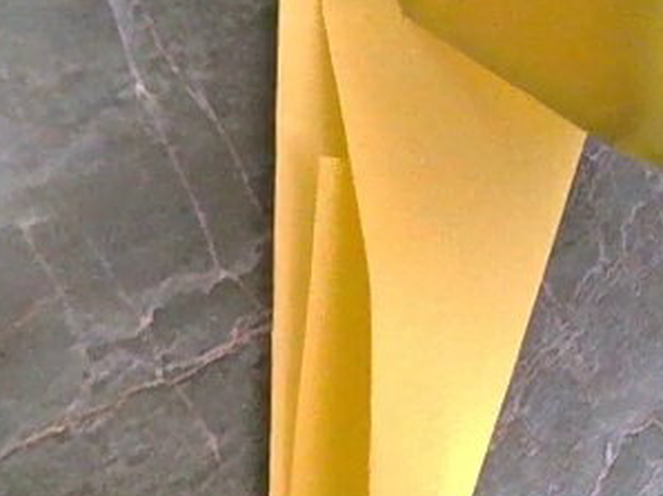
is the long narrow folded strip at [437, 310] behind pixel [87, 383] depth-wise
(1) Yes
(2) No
1
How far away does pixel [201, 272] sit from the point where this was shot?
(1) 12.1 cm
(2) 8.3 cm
2
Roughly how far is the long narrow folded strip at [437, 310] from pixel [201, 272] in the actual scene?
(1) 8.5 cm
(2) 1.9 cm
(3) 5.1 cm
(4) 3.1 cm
4
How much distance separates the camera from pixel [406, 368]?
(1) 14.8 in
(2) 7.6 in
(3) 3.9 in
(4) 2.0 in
3
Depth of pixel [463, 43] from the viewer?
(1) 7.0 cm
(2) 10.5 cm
1
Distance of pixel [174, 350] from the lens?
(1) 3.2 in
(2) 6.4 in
1
